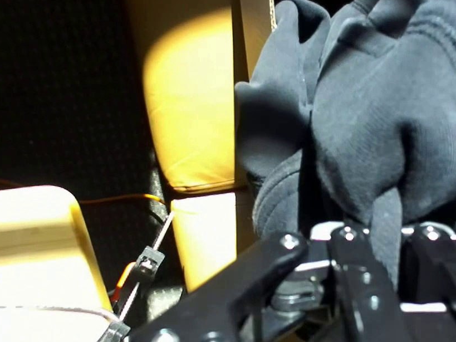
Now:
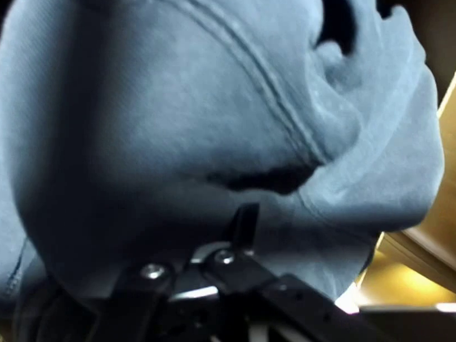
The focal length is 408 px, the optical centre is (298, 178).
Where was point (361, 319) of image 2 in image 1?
on the gripper
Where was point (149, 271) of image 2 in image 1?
on the gripper
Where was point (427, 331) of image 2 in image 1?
on the gripper
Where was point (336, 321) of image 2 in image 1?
on the gripper
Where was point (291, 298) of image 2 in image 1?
on the gripper
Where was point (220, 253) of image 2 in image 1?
on the gripper
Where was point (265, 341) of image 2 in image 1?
on the gripper
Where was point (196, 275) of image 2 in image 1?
on the gripper
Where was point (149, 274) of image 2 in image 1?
on the gripper
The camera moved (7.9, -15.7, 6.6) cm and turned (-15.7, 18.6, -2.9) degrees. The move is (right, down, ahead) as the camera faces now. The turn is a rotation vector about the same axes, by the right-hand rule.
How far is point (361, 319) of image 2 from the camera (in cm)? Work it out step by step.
In image 1: it moves with the camera, so can't triangulate
Depth by eye ≈ 8.0 cm
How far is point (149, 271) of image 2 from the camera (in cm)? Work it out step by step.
In image 1: it moves with the camera, so can't triangulate
Depth by eye ≈ 10.6 cm
